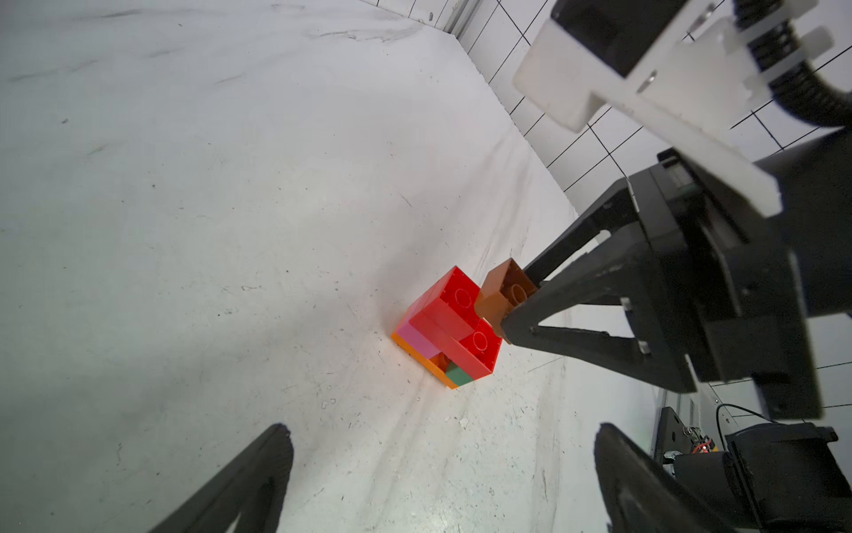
Q1. how far forward along the gripper's pointing direction is the red brick at (454,318) relative to the finger tips
Tell me briefly.
A1. Approx. 3.6 inches.

Q2. How far is the red brick at (454,318) laterally from where the fingertips are? Tell me briefly.
A2. Around 0.3 inches right.

